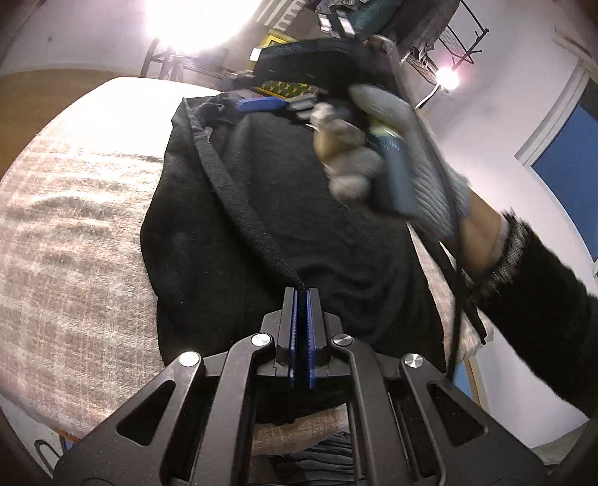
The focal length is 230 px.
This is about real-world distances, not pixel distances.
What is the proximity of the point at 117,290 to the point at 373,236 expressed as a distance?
1.175 ft

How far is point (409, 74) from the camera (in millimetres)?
1201

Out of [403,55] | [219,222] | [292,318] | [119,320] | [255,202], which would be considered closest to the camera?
[292,318]

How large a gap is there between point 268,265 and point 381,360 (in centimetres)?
15.6

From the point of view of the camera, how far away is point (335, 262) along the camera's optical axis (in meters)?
0.29

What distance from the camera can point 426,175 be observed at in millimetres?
141

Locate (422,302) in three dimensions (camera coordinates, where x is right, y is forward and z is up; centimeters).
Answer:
(21.0, 34.2, -11.4)

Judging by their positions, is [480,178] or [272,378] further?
[480,178]

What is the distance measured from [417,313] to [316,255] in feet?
0.65

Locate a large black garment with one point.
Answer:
[269,209]

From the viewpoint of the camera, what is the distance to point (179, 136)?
0.911 feet

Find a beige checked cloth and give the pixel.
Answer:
(74, 224)

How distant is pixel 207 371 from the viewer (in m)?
0.07

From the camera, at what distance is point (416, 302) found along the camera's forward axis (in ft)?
1.10

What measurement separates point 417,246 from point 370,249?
0.20 metres

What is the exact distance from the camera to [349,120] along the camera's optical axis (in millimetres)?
148

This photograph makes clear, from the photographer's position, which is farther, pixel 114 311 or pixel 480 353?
pixel 480 353

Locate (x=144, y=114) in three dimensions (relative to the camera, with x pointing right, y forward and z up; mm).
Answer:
(-261, 285, 204)

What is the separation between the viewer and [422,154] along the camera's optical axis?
0.448ft
